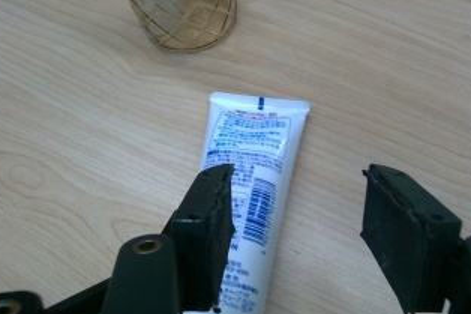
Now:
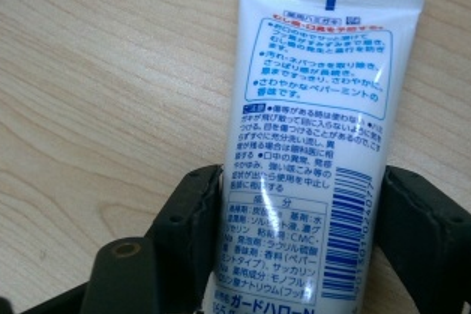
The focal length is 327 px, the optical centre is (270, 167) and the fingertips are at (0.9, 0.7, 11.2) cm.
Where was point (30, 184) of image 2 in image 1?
[67, 208]
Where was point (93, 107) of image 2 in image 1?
[117, 162]
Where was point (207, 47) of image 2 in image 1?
[190, 129]
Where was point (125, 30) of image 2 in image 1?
[142, 121]
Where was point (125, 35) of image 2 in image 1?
[141, 123]
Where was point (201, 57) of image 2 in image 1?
[186, 135]
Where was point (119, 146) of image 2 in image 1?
[130, 184]
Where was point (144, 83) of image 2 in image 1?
[151, 149]
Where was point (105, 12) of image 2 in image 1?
[131, 112]
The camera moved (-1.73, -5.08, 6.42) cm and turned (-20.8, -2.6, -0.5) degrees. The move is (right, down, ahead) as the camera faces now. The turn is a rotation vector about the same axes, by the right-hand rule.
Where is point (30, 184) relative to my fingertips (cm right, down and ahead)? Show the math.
In image 1: (67, 208)
Lens distortion: small
With the camera's turn undone = (67, 208) rotated by (20.8, 2.6, 0.5) degrees = (83, 86)
Parallax in y = 86 - 184 = -98 px
Pixels from centre = 86 - 167 = -81 px
Depth = (focal length · move down - pixels from centre · move ahead) / parallax = (327 · (-5.08) - (-81) · 6.42) / (-98) = (-1661.16 - (-520.02)) / (-98) = -1141.14 / (-98) = 11.6 cm
Right of the camera = (x - centre x) · depth / focal length = (30 - 270) · 11.6 / 327 = -8.5 cm
Down from the camera = (y - centre y) · depth / focal length = (184 - 167) · 11.6 / 327 = 0.6 cm
From the fingertips = (right, down, depth) - fingertips = (-8.5, 0.6, 11.6) - (0.9, 0.7, 11.2) = (-9.4, -0.1, 0.4) cm
Between the fingers? no
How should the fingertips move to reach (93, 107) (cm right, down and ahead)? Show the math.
In image 1: (117, 162)
Lens distortion: small
With the camera's turn undone = (117, 162) rotated by (20.8, 2.6, 0.5) degrees = (125, 37)
Parallax in y = 37 - 107 = -70 px
Pixels from centre = 37 - 167 = -130 px
Depth = (focal length · move down - pixels from centre · move ahead) / parallax = (327 · (-5.08) - (-130) · 6.42) / (-70) = (-1661.16 - (-834.6)) / (-70) = -826.56 / (-70) = 11.8 cm
Right of the camera = (x - centre x) · depth / focal length = (93 - 270) · 11.8 / 327 = -6.4 cm
Down from the camera = (y - centre y) · depth / focal length = (107 - 167) · 11.8 / 327 = -2.2 cm
From the fingertips = (right, down, depth) - fingertips = (-6.4, -2.2, 11.8) - (0.9, 0.7, 11.2) = (-7.3, -2.9, 0.6) cm
Between the fingers? no
